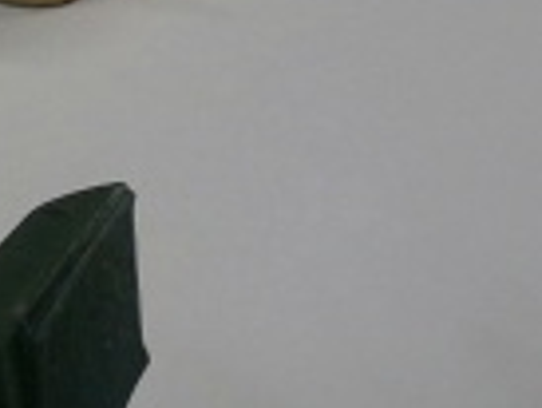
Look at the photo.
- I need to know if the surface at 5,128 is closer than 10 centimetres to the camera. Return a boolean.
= false
